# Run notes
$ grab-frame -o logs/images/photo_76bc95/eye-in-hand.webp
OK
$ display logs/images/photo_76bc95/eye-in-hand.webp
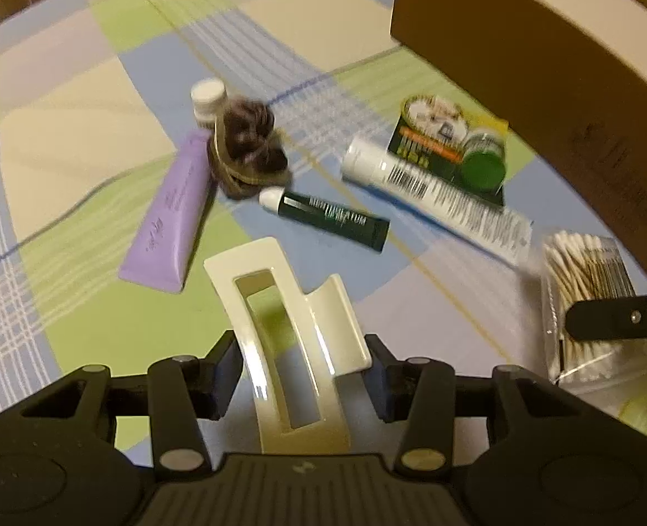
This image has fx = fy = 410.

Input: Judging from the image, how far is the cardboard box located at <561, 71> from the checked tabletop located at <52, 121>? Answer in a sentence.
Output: Going straight from the cardboard box located at <561, 71> to the checked tabletop located at <52, 121> covers 16.8 in.
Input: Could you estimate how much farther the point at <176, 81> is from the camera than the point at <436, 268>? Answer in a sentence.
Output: With the point at <436, 268> set to zero depth, the point at <176, 81> sits at 3.0 in.
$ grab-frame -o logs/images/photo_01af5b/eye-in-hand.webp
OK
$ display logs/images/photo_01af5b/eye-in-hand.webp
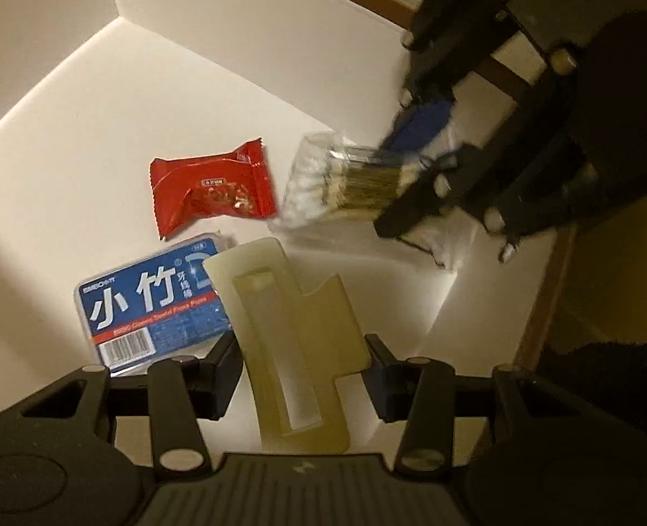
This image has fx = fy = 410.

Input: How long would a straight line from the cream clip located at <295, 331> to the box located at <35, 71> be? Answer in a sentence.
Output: The Euclidean distance from the cream clip located at <295, 331> to the box located at <35, 71> measures 10.9 in.
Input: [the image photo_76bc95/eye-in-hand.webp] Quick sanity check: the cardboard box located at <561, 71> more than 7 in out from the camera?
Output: Yes
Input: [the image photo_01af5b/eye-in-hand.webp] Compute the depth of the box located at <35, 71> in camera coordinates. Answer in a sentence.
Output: The z-distance from the camera to the box located at <35, 71> is 9.0 in.
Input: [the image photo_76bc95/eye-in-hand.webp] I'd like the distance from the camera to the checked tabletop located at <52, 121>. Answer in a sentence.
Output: The camera's distance to the checked tabletop located at <52, 121> comes out to 11.9 in.
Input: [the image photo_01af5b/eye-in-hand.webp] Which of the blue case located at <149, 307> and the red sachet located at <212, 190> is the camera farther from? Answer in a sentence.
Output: Of the blue case located at <149, 307> and the red sachet located at <212, 190>, the more remote from the camera is the red sachet.
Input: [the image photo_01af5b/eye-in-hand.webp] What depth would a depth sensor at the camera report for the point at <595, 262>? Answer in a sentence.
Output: The estimated depth of the point at <595, 262> from the camera is 31.1 in.
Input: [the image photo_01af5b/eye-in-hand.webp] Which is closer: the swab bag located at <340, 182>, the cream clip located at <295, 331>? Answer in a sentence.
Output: Of the swab bag located at <340, 182> and the cream clip located at <295, 331>, the camera is closer to the cream clip.
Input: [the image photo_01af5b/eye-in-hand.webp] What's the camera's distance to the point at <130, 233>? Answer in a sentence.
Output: The point at <130, 233> sits 8.9 in from the camera.
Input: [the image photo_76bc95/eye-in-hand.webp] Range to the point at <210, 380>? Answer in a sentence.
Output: The distance from the camera to the point at <210, 380> is 4.3 in.
